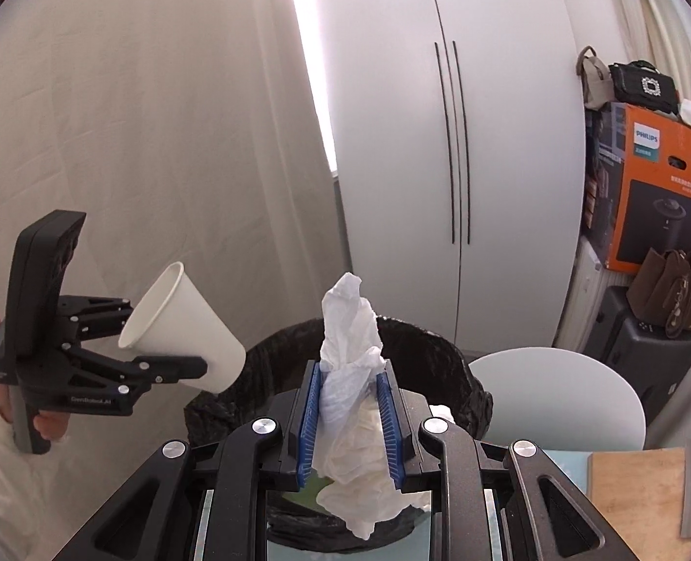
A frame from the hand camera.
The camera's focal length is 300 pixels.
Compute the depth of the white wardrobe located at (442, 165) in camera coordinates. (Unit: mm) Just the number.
1015
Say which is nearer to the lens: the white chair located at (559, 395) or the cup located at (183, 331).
cup
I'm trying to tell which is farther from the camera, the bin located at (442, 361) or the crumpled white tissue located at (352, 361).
bin
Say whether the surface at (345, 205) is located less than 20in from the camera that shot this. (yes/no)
No
